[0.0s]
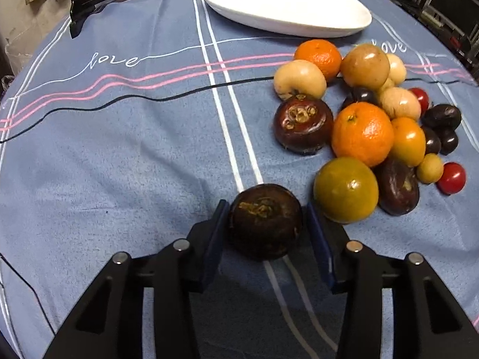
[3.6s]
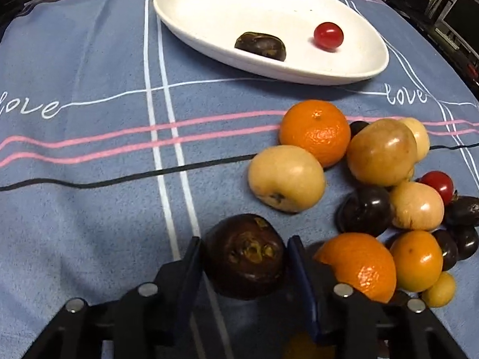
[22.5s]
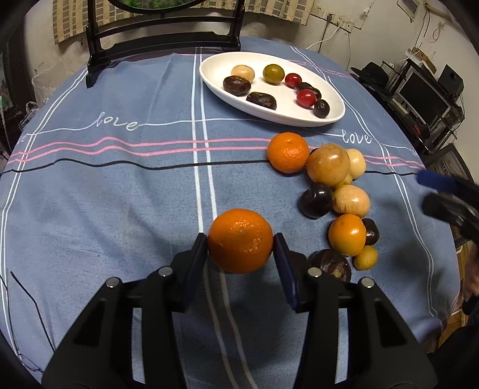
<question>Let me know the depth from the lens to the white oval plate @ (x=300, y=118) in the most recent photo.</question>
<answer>199 mm</answer>
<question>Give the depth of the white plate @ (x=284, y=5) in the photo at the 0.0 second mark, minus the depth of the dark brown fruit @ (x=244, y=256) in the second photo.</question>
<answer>174 mm</answer>
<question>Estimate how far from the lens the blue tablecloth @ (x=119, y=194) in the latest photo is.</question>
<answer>147 mm</answer>
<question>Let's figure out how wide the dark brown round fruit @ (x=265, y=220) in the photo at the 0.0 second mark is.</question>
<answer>39 mm</answer>
